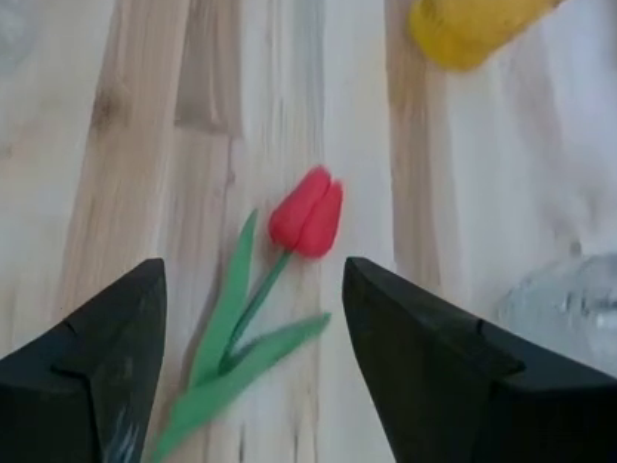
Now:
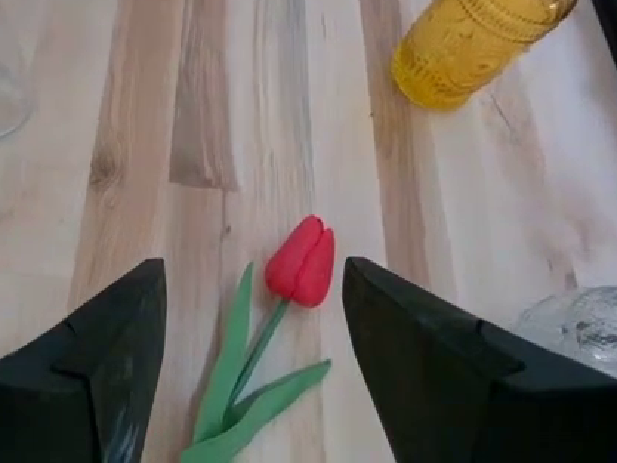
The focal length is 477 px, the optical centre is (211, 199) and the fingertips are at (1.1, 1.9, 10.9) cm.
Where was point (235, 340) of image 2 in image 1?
[235, 289]
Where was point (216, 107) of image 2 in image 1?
[226, 49]
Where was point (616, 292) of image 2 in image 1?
out of view
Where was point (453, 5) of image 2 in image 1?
out of view
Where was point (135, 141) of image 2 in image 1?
[141, 79]
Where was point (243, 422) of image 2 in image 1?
[240, 368]
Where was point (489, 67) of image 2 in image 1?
[513, 23]
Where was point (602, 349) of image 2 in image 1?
[607, 316]
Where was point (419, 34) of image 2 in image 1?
out of view
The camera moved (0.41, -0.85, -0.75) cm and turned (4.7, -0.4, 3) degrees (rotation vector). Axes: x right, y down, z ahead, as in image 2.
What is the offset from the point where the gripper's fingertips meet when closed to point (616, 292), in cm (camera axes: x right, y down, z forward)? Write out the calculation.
Match in image 1: out of view, so can't triangulate
Depth: about 22.6 cm
Right of the camera: about 19.5 cm
Down from the camera: about 4.5 cm
From the fingertips = (right, down, depth) - fingertips = (19.5, 4.5, 22.6) - (1.1, 1.9, 10.9) = (18.4, 2.6, 11.7) cm
If I closed now, would that point be between the fingertips? no
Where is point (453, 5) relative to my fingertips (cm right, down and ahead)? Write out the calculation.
Match in image 1: out of view, so can't triangulate
Depth: about 27.5 cm
Right of the camera: about 14.1 cm
Down from the camera: about -11.3 cm
From the fingertips = (right, down, depth) - fingertips = (14.1, -11.3, 27.5) - (1.1, 1.9, 10.9) = (13.0, -13.2, 16.6) cm
If I closed now, would that point be between the fingertips? no
